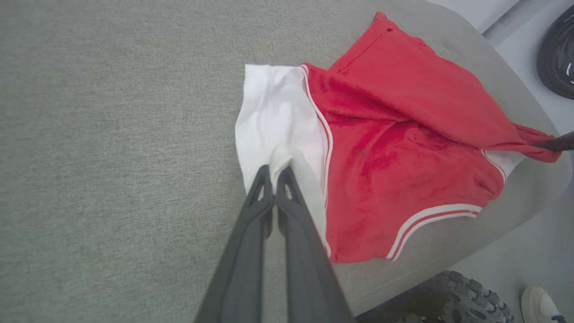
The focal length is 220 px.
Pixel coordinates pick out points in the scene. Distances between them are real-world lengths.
Checking: how far is point (x=203, y=200) from point (x=505, y=201)?
Straight-line distance, point (x=203, y=200) to point (x=505, y=201): 38.8 cm.
Point (x=114, y=206) and point (x=219, y=112): which is further from the camera?
Of point (x=114, y=206) and point (x=219, y=112), the more distant from the viewpoint is point (x=219, y=112).
is point (x=333, y=29) behind point (x=419, y=164) depth-wise
(yes/no)
yes
I want the one farther from the camera, point (x=347, y=263) or point (x=203, y=200).
Of point (x=347, y=263) and point (x=203, y=200), the more distant from the viewpoint is point (x=347, y=263).
What is the distance between the camera and point (x=505, y=201)?
The camera sees point (x=505, y=201) at a depth of 29.3 cm.
How much distance lies between point (x=333, y=29) and point (x=347, y=263), point to point?
From point (x=333, y=29) to point (x=347, y=263) it is 29.4 cm.
Measure the straight-line distance from point (x=114, y=206) to point (x=419, y=164).
As the crow flies, point (x=114, y=206) to point (x=419, y=164) is 27.6 cm.
